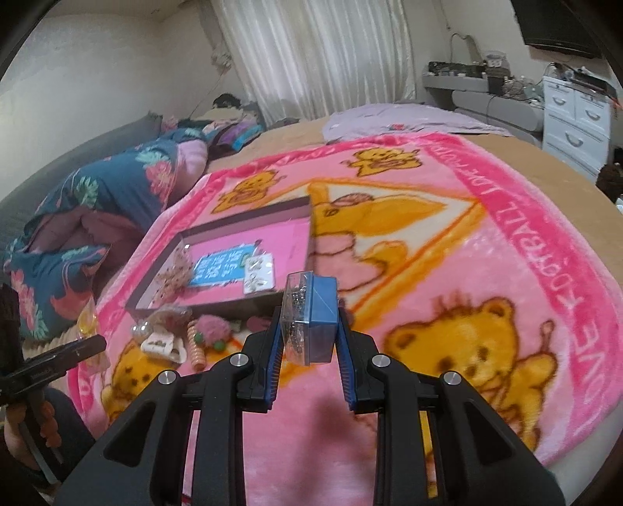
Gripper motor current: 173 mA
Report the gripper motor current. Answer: The gripper motor current is 173 mA.
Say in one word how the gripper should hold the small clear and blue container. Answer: Gently
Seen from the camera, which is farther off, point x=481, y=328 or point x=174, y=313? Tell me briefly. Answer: Point x=174, y=313 is the farther one.
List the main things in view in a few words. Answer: Bed, pink blanket, open box, small container, pillows, curtain, drawers, grippers
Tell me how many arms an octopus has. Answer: An octopus has eight arms.
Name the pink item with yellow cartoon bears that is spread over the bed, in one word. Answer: Blanket
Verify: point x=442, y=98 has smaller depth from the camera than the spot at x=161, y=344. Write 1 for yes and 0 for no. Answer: 0
